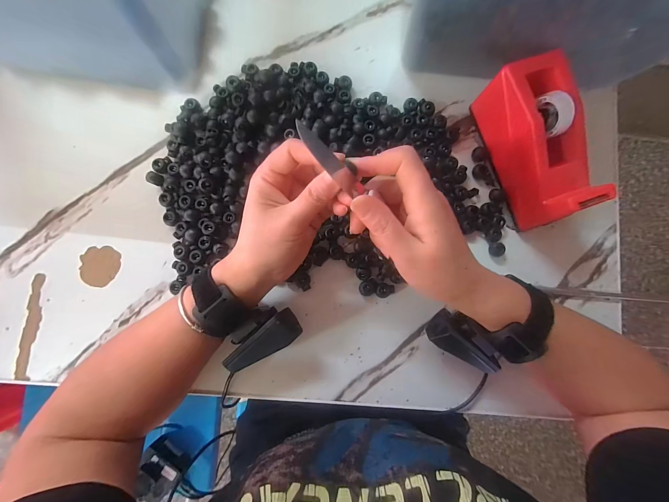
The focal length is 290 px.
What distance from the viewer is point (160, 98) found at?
0.32 m

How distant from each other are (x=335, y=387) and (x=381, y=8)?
420mm

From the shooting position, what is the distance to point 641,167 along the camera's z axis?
1016mm

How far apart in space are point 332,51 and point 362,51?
3.4cm

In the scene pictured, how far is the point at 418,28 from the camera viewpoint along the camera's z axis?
262mm

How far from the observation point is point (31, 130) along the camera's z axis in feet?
0.99

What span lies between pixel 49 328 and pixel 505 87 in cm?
49.6

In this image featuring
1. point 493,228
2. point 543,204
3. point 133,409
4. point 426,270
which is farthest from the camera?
point 493,228

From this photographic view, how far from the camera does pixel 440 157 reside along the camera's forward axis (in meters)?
0.31

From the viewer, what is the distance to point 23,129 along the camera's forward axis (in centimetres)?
30.1

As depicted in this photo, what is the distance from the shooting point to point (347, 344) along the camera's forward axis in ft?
0.98

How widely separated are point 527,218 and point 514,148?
0.234ft

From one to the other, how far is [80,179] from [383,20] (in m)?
0.37

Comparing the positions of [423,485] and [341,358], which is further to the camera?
[341,358]

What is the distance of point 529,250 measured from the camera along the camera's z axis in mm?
315

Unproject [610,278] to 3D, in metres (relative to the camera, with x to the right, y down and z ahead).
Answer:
(0.299, 0.030, 0.314)

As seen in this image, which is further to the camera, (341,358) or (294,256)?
(341,358)

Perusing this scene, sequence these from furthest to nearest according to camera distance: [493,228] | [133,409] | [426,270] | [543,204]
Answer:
[493,228]
[543,204]
[133,409]
[426,270]

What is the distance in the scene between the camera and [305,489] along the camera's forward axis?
0.21m

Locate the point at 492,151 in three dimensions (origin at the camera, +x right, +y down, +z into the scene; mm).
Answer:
(166, -105, 304)

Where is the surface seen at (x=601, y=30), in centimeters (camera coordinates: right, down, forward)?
(22.2, -18.4, 24.1)

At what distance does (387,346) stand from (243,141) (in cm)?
25.4

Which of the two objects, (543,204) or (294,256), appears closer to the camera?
(294,256)
